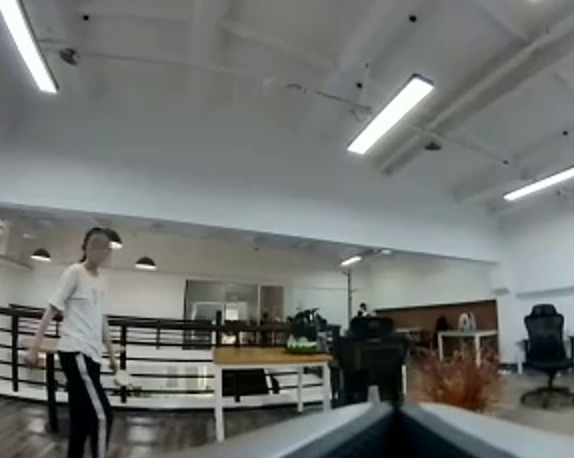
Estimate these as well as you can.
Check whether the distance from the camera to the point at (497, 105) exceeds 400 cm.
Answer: no
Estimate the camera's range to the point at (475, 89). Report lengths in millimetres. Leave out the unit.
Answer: 2521
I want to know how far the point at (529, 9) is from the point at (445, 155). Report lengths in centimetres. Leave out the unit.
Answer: 230.3
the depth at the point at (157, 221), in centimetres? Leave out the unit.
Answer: 348.9
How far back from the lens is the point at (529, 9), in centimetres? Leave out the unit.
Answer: 170.4
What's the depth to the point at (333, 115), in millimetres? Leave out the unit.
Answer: 3643
